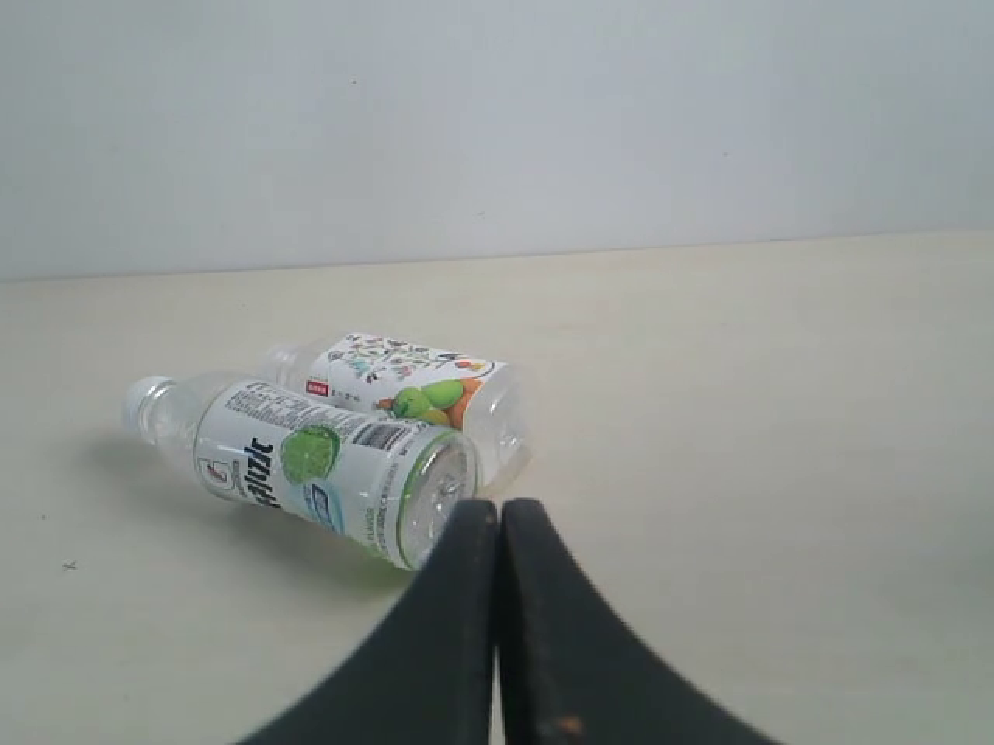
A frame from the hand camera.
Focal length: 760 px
(1) How far sideways must you move the gripper to be aligned with the barcode?
A) left by 2.1 inches
B) right by 2.1 inches
Solution: A
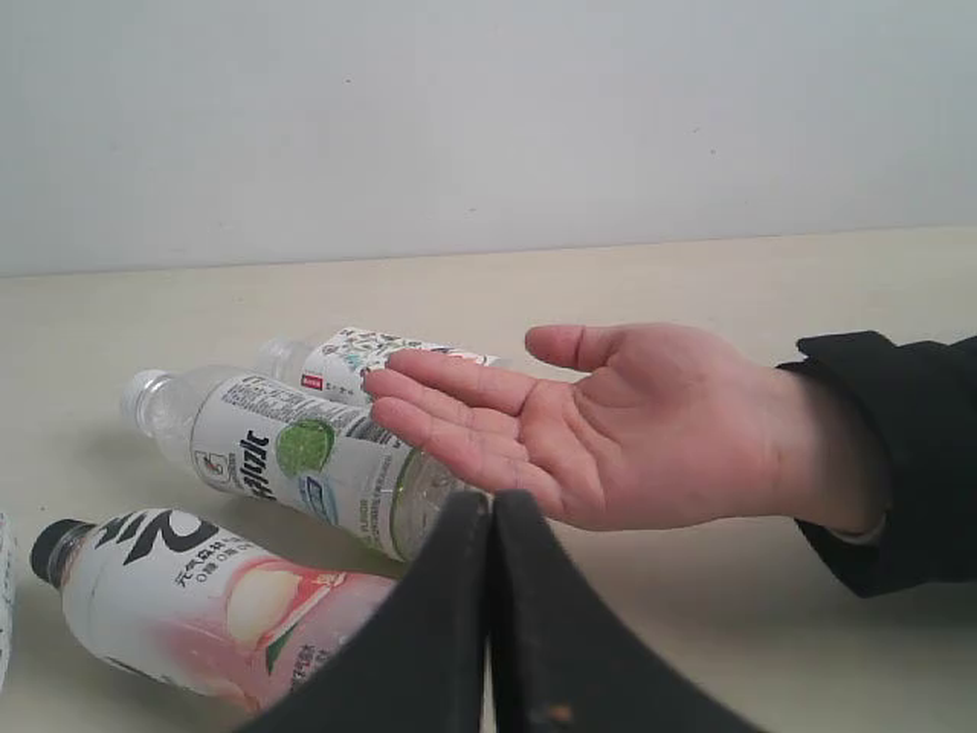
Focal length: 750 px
(2) How far sideways must you move the gripper to be aligned with the dark sleeve?
A) left by 5.5 inches
B) right by 5.5 inches
Solution: B
